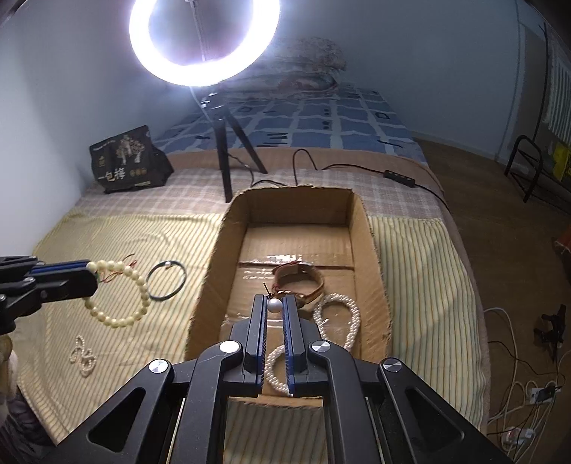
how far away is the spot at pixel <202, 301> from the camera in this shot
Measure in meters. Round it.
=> 0.21
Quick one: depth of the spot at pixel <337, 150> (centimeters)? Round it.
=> 53
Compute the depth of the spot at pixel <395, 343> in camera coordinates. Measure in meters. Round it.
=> 0.22
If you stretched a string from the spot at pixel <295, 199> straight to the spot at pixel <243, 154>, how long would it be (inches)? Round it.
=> 12
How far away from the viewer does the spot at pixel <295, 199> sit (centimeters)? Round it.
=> 33
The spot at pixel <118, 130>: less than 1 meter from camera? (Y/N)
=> Y
